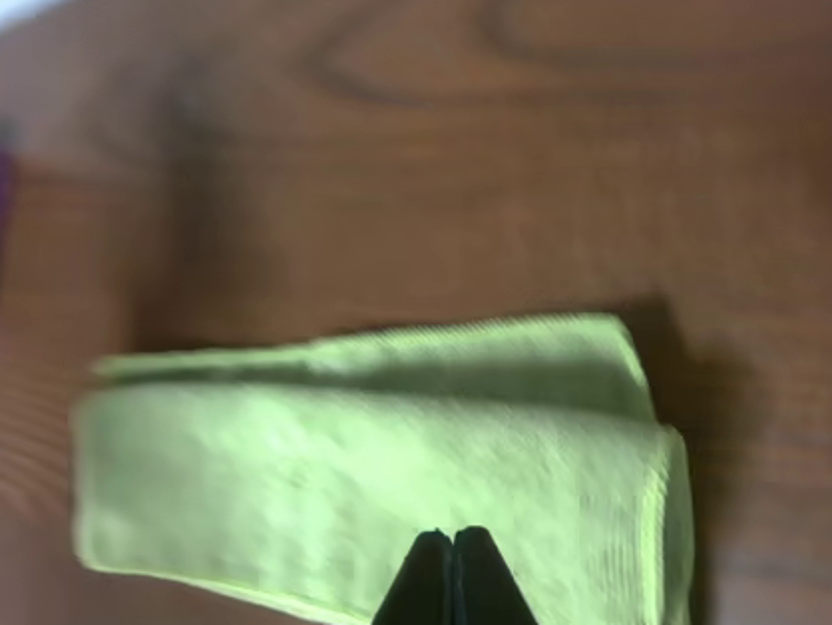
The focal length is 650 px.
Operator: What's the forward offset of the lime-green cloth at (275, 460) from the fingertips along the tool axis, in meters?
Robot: About 0.154 meters.
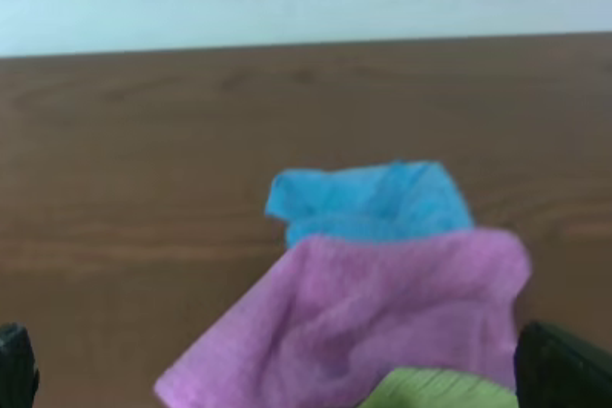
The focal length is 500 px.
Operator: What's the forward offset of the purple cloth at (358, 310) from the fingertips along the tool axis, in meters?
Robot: About 0.176 meters.
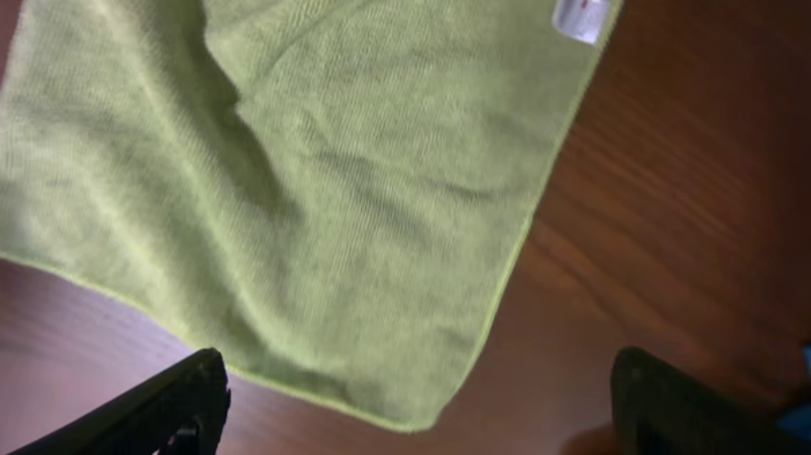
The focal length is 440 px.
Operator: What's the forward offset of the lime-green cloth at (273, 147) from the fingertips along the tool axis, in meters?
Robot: About 0.158 meters.
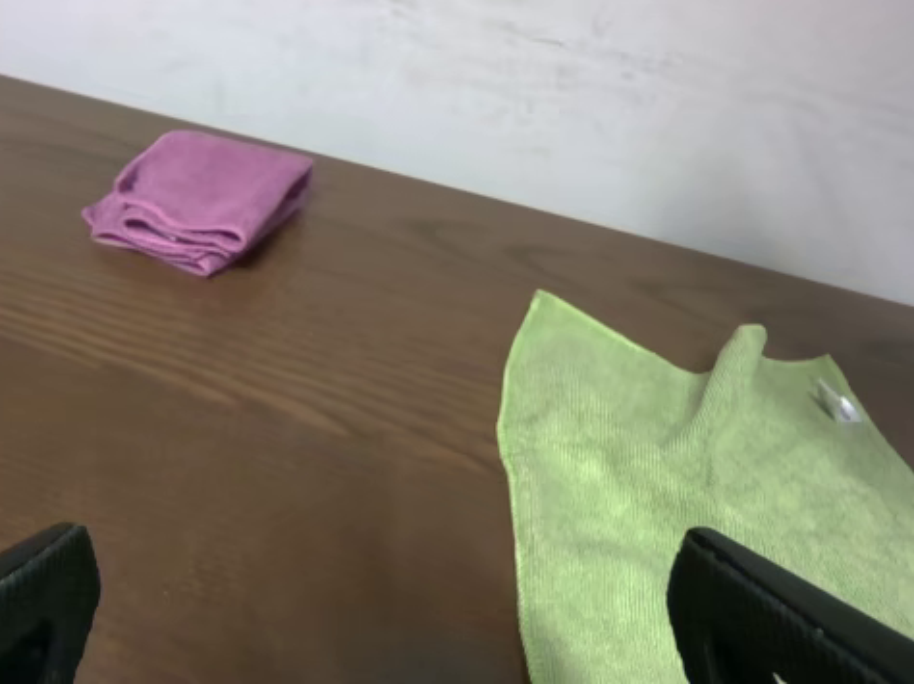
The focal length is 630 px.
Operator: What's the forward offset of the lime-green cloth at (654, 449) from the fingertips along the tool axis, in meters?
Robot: About 0.232 meters.
